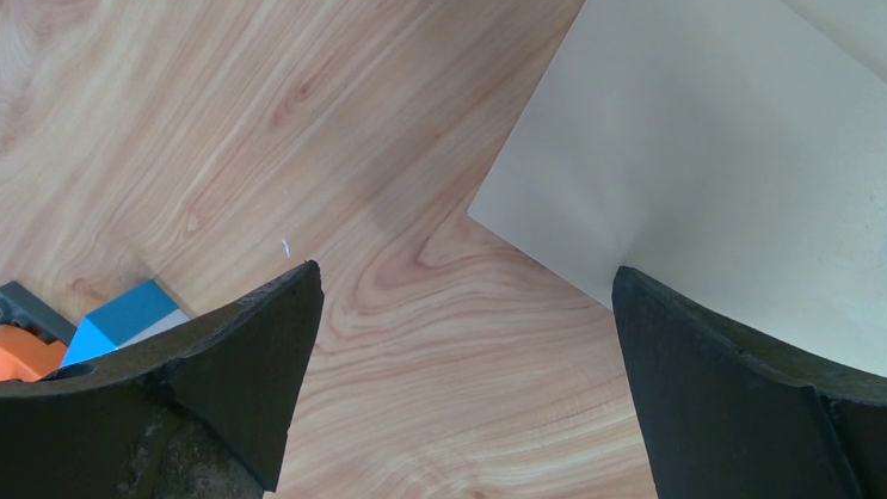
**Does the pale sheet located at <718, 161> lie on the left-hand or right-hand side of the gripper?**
right

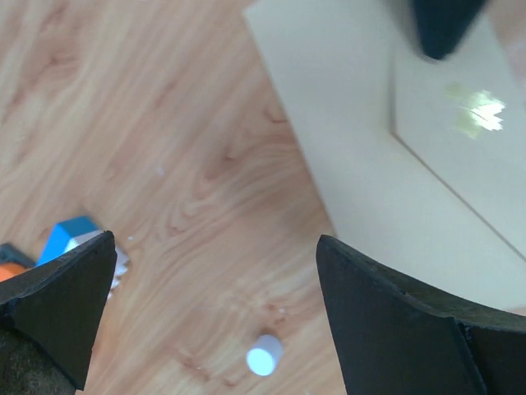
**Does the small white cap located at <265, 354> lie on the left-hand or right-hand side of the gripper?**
right

